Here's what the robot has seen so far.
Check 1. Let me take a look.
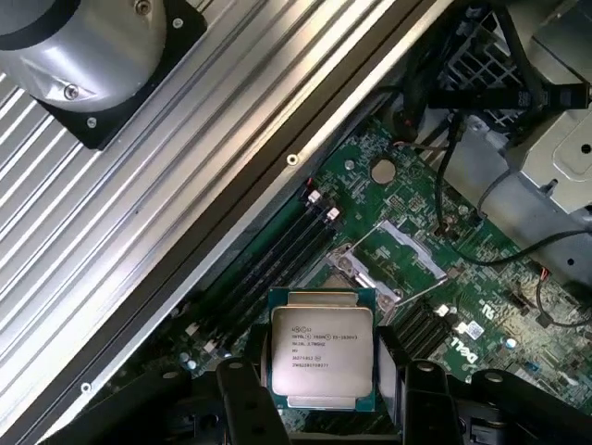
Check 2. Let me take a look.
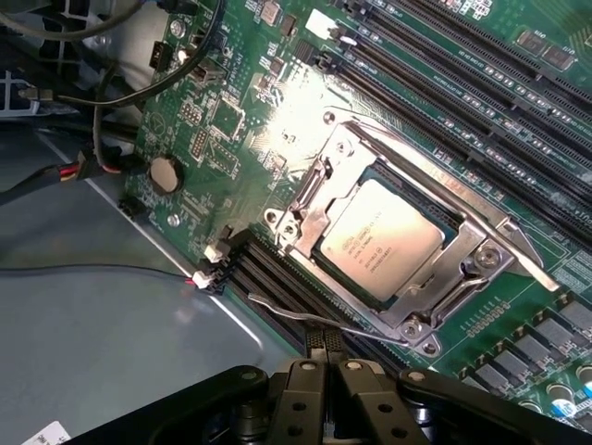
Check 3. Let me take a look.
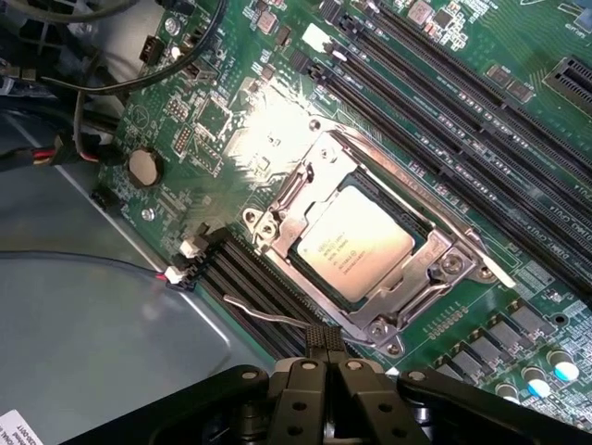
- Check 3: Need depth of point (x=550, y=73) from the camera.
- 11.9 cm
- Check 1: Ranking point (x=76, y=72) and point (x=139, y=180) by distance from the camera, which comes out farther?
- point (x=139, y=180)
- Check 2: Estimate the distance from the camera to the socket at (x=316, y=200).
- 15.7 cm
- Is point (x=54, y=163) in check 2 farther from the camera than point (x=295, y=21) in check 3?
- yes
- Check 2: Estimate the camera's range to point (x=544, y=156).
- 11.6 cm
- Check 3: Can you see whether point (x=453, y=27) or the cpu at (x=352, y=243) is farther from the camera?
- the cpu at (x=352, y=243)
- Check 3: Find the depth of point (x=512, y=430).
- 7.5 cm
